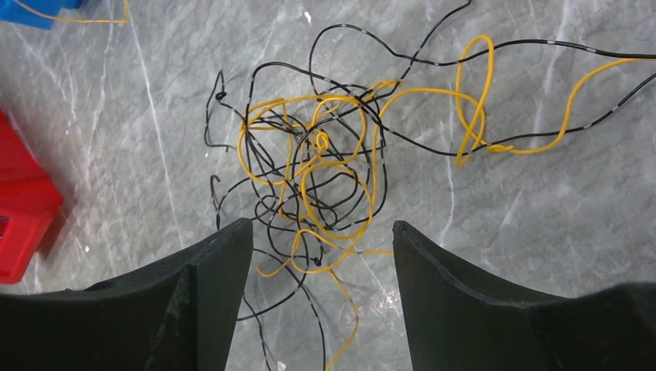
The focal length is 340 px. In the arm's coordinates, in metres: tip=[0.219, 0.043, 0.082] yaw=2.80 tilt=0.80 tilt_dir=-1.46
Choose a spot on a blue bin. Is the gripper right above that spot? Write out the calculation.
Blue bin: at (21, 17)
Spot straight below the gripper: (373, 195)
Gap right in the picture ≈ -0.270 m
Gap up in the picture ≈ 0.127 m
Picture right, in the arm's axes = (cos(yaw), sin(yaw)) = (cos(2.80), sin(2.80)) = (-0.942, 0.335)
Picture up, in the arm's axes = (-sin(yaw), cos(yaw)) = (-0.335, -0.942)
Move = gap right * picture right + gap up * picture up = -0.270 * (-0.942, 0.335) + 0.127 * (-0.335, -0.942) = (0.212, -0.210) m
New position = tip + move = (0.219, 0.043) + (0.212, -0.210) = (0.431, -0.167) m
Distance to move = sqrt(0.212^2 + (-0.210)^2) = 0.298 m
Lined up (within 0.02 m)? 0.298 >= 0.02, so no
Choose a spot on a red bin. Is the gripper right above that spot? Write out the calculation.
Red bin: at (30, 197)
Spot straight below the gripper: (373, 195)
Gap right in the picture ≈ -0.336 m
Gap up in the picture ≈ -0.024 m
Picture right, in the arm's axes = (cos(yaw), sin(yaw)) = (cos(2.80), sin(2.80)) = (-0.942, 0.335)
Picture up, in the arm's axes = (-sin(yaw), cos(yaw)) = (-0.335, -0.942)
Move = gap right * picture right + gap up * picture up = -0.336 * (-0.942, 0.335) + (-0.024) * (-0.335, -0.942) = (0.325, -0.090) m
New position = tip + move = (0.219, 0.043) + (0.325, -0.090) = (0.544, -0.047) m
Distance to move = sqrt(0.325^2 + (-0.090)^2) = 0.337 m
Lined up (within 0.02 m)? 0.337 >= 0.02, so no
